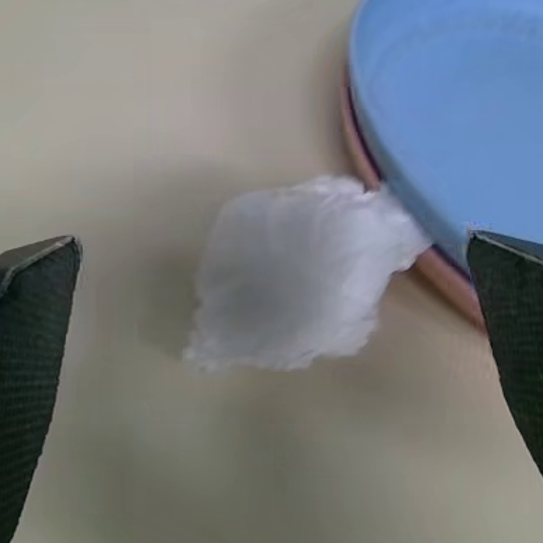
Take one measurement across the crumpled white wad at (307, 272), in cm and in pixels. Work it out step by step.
Actual size: about 5.0 cm
Edge pixels: (305, 367), (309, 180)
Size in pixels = sqrt((309 - 305)^2 + (367 - 180)^2) = 187 px
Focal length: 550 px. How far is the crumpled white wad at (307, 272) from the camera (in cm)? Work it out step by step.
Distance = focal length * actual size / size in pixels = 550 * 5.0 / 187 = 14.7 cm
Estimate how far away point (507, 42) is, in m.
0.262
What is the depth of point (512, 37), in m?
0.264
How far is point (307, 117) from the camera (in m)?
0.221
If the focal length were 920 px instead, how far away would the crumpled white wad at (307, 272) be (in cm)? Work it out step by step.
Distance = focal length * actual size / size in pixels = 920 * 5.0 / 187 = 24.6 cm
